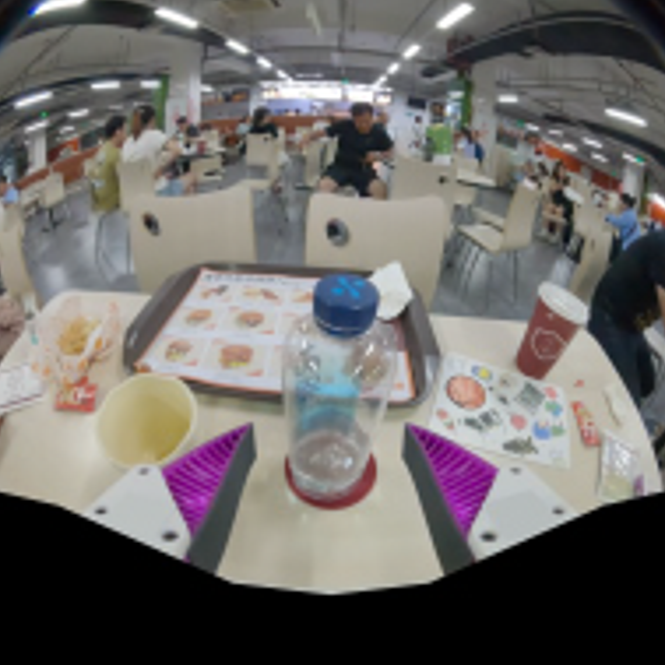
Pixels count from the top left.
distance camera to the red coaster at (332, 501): 0.26 meters
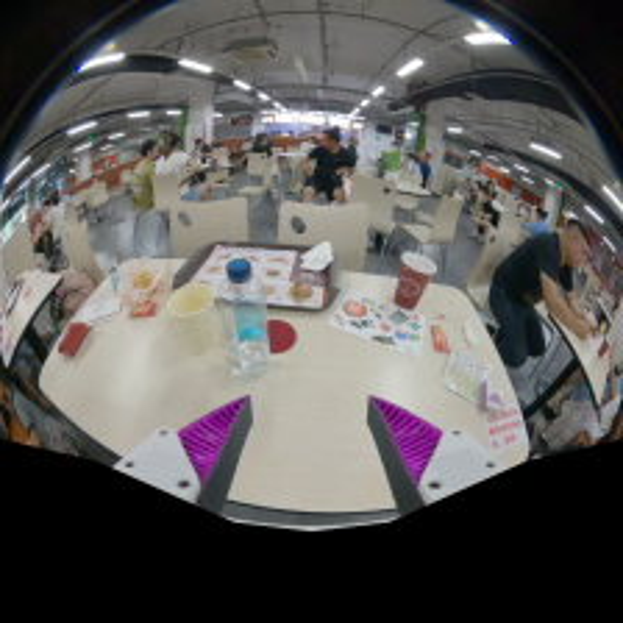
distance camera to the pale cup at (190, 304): 0.43 meters
